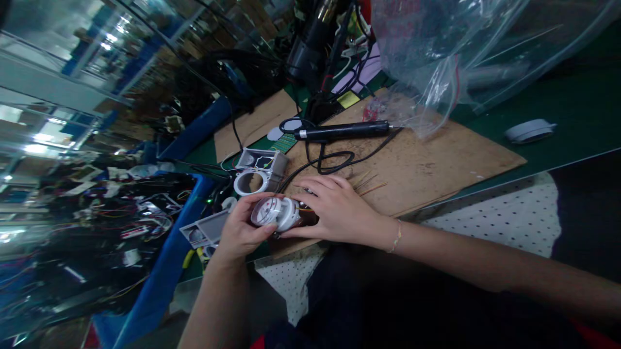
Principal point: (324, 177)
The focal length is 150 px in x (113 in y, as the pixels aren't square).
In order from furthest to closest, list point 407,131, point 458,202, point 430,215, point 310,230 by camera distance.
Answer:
1. point 430,215
2. point 458,202
3. point 407,131
4. point 310,230

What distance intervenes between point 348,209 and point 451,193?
0.16 metres

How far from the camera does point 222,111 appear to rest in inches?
23.97

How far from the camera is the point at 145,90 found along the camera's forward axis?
411.6 centimetres

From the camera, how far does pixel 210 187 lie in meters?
0.50

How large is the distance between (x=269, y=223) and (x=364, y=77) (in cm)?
50.0

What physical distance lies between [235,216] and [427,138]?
1.171ft

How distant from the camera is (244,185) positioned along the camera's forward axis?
363 mm

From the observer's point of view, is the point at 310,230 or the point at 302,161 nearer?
the point at 310,230

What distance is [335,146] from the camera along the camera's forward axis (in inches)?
13.32

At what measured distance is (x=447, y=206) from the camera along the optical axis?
1.104 feet

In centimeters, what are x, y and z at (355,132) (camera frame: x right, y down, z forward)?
(6.1, -11.7, 29.4)

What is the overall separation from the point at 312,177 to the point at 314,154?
127mm

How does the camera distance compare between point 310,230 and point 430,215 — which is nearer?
point 310,230

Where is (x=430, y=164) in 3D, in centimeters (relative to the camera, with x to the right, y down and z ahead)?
(17.1, -2.9, 24.4)

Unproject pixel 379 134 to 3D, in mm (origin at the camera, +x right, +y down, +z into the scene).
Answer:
(109, -113, 297)

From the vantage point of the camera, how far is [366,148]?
30.2cm

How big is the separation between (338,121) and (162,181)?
1.984 ft

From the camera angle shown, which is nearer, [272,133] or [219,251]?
[219,251]

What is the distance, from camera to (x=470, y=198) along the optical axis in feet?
1.02

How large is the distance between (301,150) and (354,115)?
0.17 metres

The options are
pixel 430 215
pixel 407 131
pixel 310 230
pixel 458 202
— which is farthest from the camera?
pixel 430 215

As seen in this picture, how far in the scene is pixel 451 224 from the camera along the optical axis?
1.053 ft
